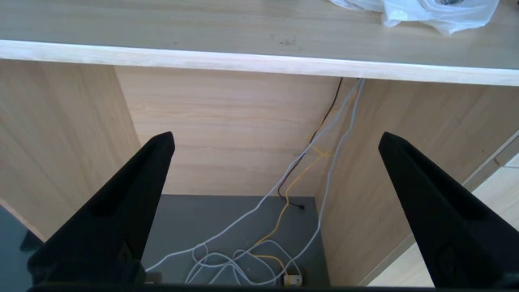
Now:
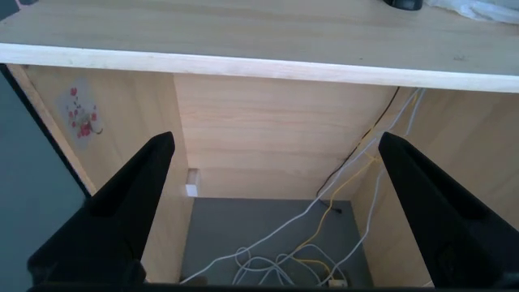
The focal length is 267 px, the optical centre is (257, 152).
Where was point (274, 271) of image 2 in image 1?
[230, 266]
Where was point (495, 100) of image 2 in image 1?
[413, 91]
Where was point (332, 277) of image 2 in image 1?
[285, 272]
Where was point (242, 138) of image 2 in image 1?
[195, 133]
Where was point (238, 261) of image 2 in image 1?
[194, 257]
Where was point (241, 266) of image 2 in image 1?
[197, 262]
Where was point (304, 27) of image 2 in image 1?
[142, 13]
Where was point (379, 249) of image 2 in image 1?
[333, 245]
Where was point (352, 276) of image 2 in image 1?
[309, 271]
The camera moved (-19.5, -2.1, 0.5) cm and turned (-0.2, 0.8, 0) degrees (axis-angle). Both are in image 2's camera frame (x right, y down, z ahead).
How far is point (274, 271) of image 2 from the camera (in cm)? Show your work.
In image 1: (230, 266)
Lens distortion: small
Without the rotation = (230, 266) rotated by (0.2, -0.8, 0) degrees = (226, 265)
Disparity in x = 226 − 274 = -48 px
Pixels from centre = 226 − 257 = -31 px
Depth = (focal length × move right − pixels from centre × move ahead) ÷ disparity = (267 × (-19.5) − (-31) × 0.5) ÷ (-48) = (-5206.5 − (-15.5)) ÷ (-48) = -5191 ÷ (-48) = 108.1 cm
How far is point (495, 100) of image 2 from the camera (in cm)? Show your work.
In image 1: (413, 91)
Lens distortion: small
Without the rotation = (413, 91) rotated by (0.2, -0.8, 0) degrees = (408, 91)
Disparity in x = 408 − 495 = -87 px
Pixels from centre = 408 − 257 = 151 px
Depth = (focal length × move right − pixels from centre × move ahead) ÷ disparity = (267 × (-19.5) − 151 × 0.5) ÷ (-87) = (-5206.5 − 75.5) ÷ (-87) = -5282 ÷ (-87) = 60.7 cm
